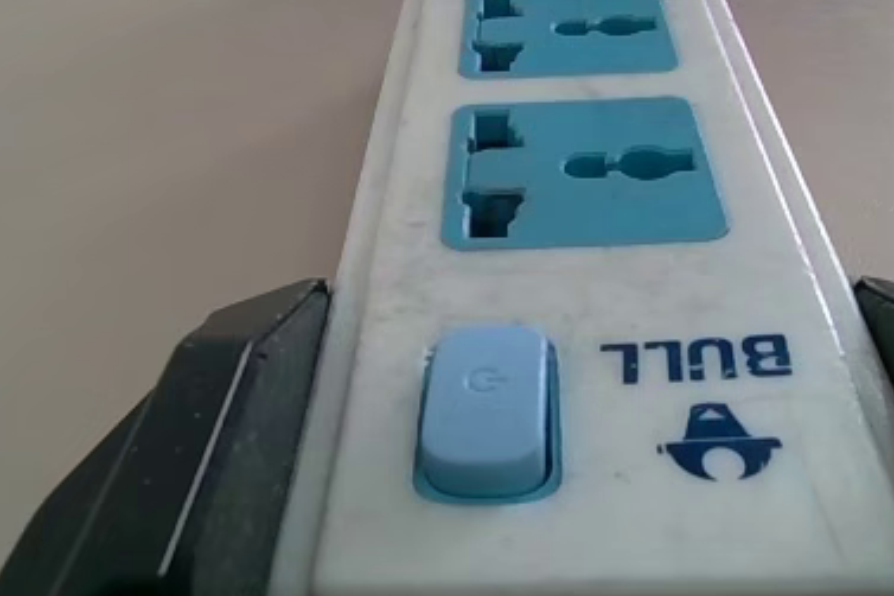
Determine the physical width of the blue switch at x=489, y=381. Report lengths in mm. Probably around 12 mm.
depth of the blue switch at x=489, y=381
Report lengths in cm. 8 cm or so.
